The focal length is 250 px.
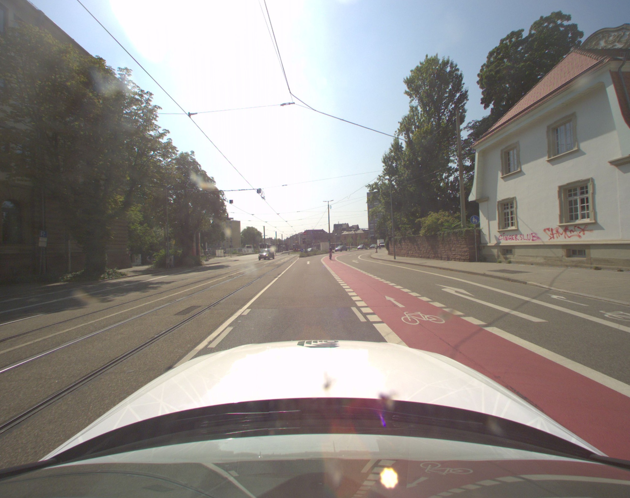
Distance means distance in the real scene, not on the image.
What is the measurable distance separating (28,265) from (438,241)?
31185 mm

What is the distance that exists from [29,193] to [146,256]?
58.2 ft

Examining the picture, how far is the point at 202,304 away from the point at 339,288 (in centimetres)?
455

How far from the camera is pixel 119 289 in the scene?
36.8ft

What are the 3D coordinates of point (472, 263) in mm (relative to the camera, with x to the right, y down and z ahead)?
(10433, 956, 16768)

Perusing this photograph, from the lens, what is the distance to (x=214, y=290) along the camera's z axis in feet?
31.9

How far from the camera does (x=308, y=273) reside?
1512 centimetres

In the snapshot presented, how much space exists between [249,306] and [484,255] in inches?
677

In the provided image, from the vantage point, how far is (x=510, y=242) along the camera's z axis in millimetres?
15141

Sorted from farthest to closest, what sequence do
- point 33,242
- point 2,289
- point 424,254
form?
1. point 424,254
2. point 33,242
3. point 2,289

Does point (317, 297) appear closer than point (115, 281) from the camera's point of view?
Yes

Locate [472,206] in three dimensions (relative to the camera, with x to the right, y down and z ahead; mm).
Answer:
(16505, -4399, 26333)

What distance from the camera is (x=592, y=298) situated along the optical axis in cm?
658

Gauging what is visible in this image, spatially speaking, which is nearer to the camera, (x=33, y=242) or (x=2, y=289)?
(x=2, y=289)

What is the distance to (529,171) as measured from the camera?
13.7 metres

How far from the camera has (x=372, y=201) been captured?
4997cm

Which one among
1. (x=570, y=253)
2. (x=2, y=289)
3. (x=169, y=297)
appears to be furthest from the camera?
(x=2, y=289)

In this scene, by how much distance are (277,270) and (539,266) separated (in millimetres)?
15189

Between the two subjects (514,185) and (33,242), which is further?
(33,242)

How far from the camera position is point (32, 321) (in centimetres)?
602

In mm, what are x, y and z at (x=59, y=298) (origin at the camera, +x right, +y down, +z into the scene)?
(-9693, 1832, 9566)

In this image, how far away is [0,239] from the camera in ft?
52.8

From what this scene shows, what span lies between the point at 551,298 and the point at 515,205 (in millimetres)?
10461
